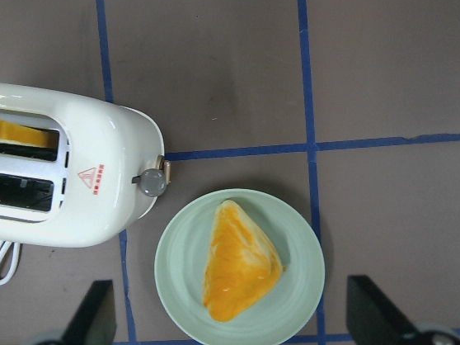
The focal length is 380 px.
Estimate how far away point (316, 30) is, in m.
0.447
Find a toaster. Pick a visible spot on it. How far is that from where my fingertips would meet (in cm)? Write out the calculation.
Where the fingertips would meet: at (228, 287), depth ≈ 16.0 cm
Toaster: at (70, 192), depth ≈ 30.9 cm
Ahead = object depth − fingertip depth = 30.9 − 16.0 = 14.9 cm
Right of the fingertips ≈ -11.8 cm
Down from the fingertips ≈ -2.1 cm
Distance = √(ahead² + right² + down²) = √(14.9² + (-11.8)² + (-2.1)²) = 19.1 cm
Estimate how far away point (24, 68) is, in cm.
47.4
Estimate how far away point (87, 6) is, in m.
0.463
